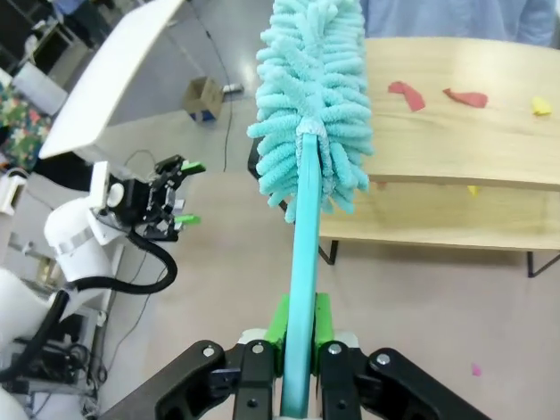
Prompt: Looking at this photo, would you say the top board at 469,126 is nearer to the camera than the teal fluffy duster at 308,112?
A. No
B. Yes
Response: A.

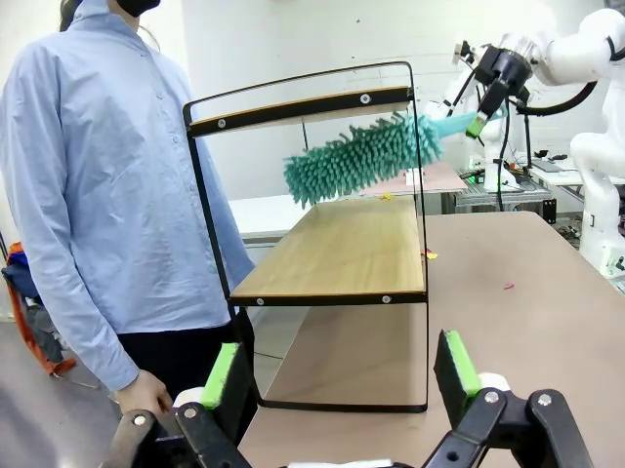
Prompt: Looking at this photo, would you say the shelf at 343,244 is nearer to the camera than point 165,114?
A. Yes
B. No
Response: A.

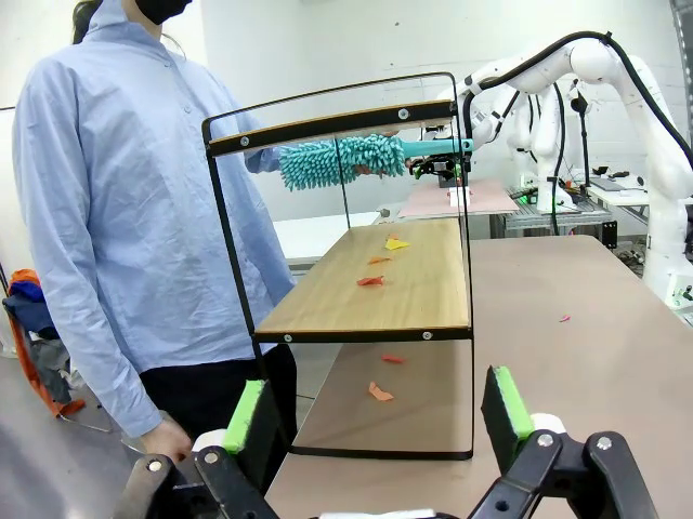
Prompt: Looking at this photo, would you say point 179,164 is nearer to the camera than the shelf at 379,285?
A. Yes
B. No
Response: B.

